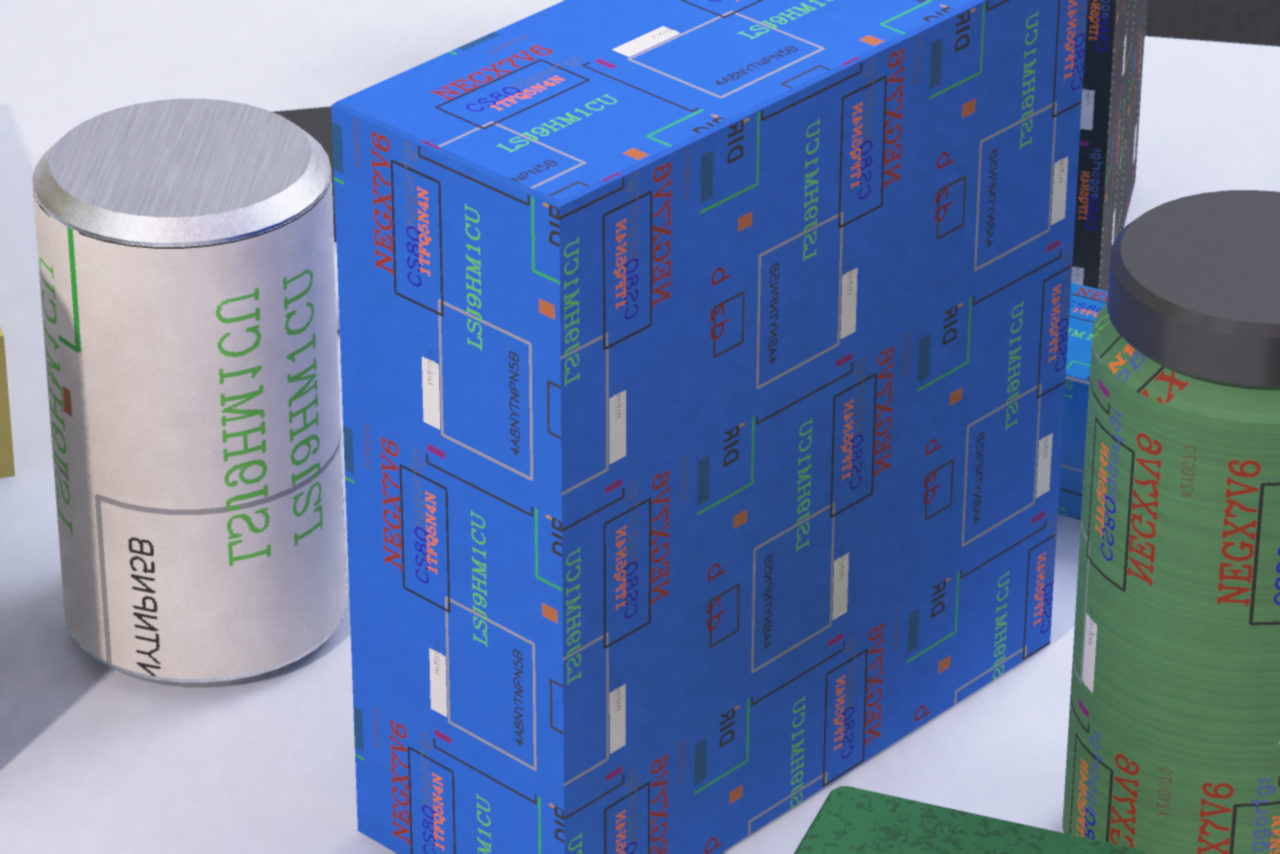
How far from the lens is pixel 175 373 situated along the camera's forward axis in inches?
38.89

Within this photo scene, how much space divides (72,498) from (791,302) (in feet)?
0.625

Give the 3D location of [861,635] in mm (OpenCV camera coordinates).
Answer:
(49, 46, 989)

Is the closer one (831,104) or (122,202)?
(831,104)

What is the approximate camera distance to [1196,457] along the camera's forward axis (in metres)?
0.895

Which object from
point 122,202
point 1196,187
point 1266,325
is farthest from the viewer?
point 1196,187

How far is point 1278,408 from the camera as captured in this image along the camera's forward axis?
888 millimetres

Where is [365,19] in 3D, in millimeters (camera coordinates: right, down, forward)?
(-82, -121, 1342)

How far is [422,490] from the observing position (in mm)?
922

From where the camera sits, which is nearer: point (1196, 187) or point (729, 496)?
point (729, 496)

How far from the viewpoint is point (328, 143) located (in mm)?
1254

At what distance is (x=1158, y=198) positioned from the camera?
4.083 feet

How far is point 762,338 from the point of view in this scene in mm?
922

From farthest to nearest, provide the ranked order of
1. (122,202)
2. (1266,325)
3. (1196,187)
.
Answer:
1. (1196,187)
2. (122,202)
3. (1266,325)

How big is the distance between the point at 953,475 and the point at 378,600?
13.5 cm

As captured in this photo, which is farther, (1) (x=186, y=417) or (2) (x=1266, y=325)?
(1) (x=186, y=417)

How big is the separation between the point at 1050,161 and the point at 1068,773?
0.435 feet

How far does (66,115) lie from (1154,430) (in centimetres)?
48.0

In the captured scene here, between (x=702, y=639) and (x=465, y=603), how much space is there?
2.08 inches

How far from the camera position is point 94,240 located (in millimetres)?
976

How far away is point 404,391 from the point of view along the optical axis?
0.914 meters

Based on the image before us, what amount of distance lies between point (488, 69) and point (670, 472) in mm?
90

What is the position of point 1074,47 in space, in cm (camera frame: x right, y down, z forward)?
(9.3, -8.2, 96.9)
